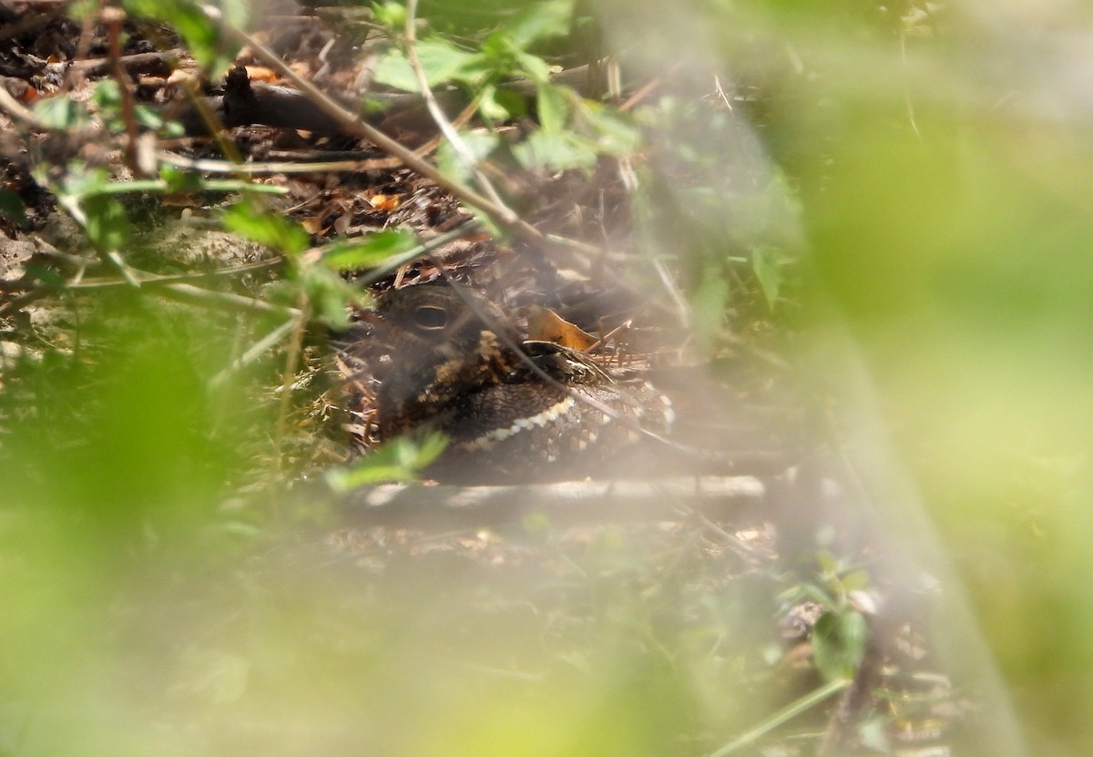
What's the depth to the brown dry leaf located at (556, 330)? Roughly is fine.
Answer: Looks like 46cm.
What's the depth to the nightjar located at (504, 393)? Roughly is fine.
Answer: Looks like 45cm.
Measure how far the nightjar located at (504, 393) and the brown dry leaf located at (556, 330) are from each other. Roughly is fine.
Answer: Straight line: 4cm.
